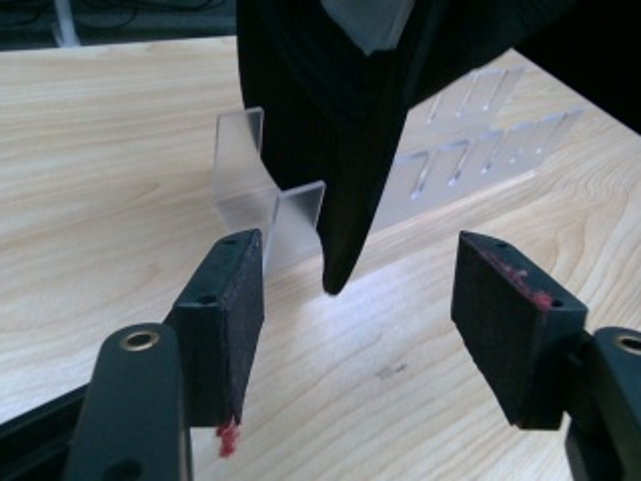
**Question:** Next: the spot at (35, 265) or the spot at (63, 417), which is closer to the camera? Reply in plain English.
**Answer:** The closer one is the spot at (63, 417).

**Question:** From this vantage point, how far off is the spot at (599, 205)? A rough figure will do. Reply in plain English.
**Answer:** Depth: 390 mm.

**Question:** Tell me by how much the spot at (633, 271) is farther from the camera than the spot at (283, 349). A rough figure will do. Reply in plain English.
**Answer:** by 112 mm

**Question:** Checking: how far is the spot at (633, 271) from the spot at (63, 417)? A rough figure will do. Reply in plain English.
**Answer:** It's about 397 mm.

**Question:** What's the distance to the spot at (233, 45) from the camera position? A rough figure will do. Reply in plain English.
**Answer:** 422 mm, roughly.

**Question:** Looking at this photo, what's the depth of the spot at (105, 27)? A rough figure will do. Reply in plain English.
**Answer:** Somewhere near 1576 mm.

